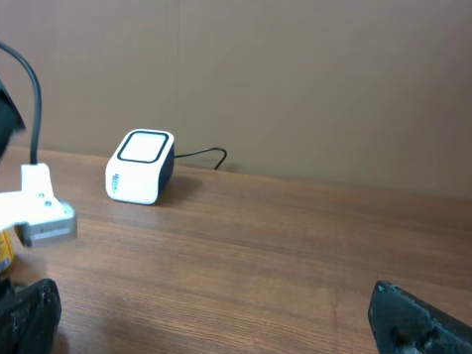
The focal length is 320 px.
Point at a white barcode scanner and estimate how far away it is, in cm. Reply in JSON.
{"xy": [140, 168], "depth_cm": 50.7}
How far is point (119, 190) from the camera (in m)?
0.519
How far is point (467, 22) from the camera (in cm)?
48.4
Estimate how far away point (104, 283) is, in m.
0.358
